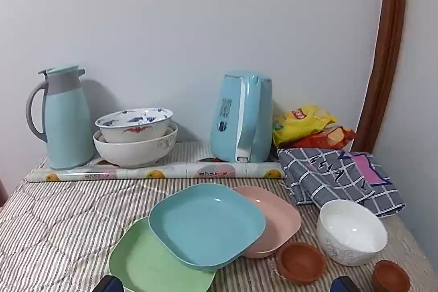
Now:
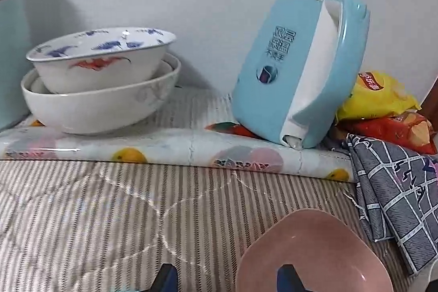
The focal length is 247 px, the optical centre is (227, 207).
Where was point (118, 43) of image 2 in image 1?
[141, 118]
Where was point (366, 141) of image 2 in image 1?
[287, 150]
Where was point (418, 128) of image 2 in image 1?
[333, 134]
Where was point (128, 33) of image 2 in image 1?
[147, 111]
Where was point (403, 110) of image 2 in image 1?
[323, 126]
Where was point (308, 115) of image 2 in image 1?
[244, 143]
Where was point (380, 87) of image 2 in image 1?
[305, 116]
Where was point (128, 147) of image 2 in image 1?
[155, 170]
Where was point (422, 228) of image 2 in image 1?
[325, 187]
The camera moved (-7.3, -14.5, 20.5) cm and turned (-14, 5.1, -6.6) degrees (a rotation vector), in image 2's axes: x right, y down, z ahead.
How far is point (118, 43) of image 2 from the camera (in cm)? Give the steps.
Match in image 1: (141, 118)
Lens distortion: too large to triangulate
Estimated depth ~ 26.9 cm
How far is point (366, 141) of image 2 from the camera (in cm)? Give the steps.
Match in image 1: (287, 150)
Lens distortion: too large to triangulate
Estimated depth ~ 26.9 cm
